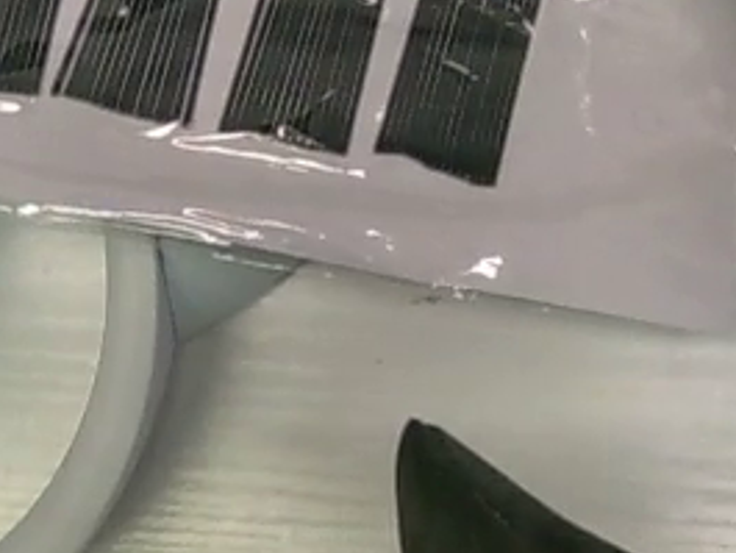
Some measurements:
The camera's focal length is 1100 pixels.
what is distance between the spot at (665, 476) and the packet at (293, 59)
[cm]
10.8

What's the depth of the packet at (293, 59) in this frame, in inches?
8.1

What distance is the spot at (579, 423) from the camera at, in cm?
22.4

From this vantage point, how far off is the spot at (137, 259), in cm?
21.7

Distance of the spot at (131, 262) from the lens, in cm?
21.7

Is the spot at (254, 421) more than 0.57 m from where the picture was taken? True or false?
False

